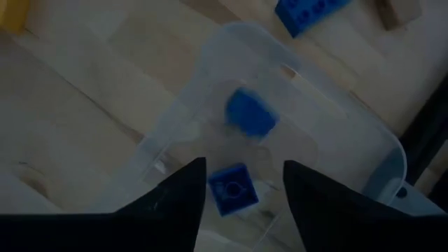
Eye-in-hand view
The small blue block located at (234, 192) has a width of 32 millimeters.
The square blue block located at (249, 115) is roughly 28 millimeters across.
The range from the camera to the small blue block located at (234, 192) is 178 millimeters.
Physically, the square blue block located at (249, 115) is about 41 millimeters in length.
